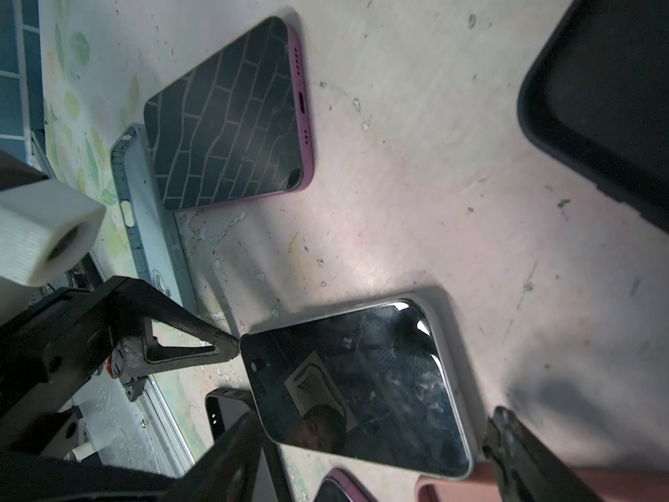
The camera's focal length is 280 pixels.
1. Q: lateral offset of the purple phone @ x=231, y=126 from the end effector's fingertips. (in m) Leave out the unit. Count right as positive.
-0.073
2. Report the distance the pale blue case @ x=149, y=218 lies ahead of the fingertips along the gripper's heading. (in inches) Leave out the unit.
6.9
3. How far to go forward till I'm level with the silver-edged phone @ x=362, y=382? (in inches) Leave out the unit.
1.3
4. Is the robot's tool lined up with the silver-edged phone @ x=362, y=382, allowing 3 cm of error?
Yes
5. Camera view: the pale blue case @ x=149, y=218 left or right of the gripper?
left
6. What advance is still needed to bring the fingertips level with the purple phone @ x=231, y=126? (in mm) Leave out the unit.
106
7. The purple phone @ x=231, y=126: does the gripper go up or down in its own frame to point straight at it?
up
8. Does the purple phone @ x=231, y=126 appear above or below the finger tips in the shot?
Above
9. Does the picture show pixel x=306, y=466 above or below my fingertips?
Below
